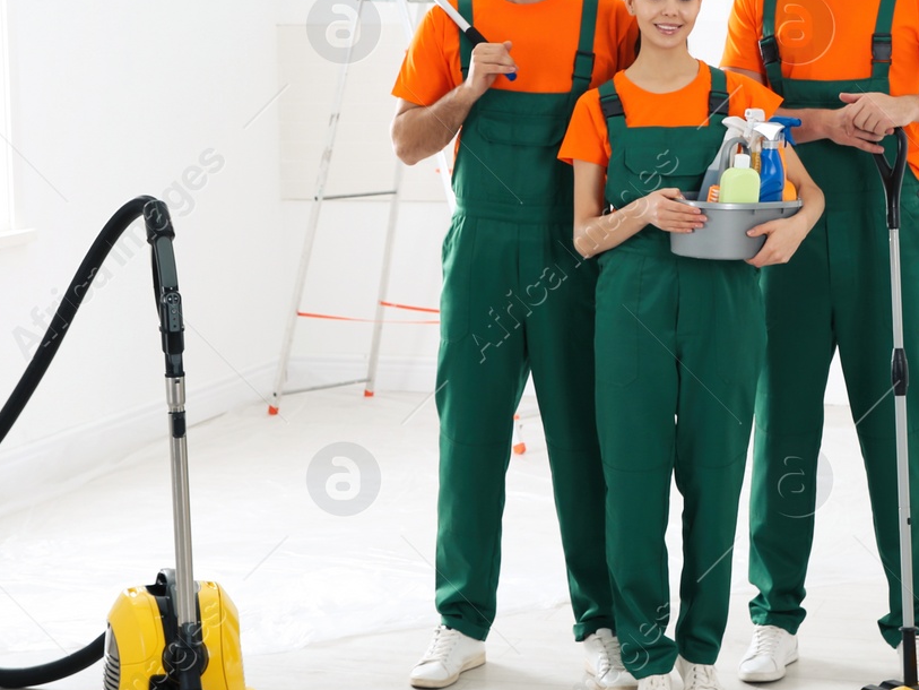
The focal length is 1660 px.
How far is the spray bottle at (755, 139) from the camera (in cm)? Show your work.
Endpoints: (756, 108), (756, 169)
Real size ≈ 11.1 cm
Apparent size = 169 − 108 = 61 px
Depth = focal length × real size / apparent size = 1660 × 11.1 / 61 = 302.1 cm
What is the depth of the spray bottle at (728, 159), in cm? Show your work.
Endpoints: (734, 116), (734, 200)
Real size ≈ 15.3 cm
Apparent size = 200 − 116 = 84 px
Depth = focal length × real size / apparent size = 1660 × 15.3 / 84 = 302.4 cm
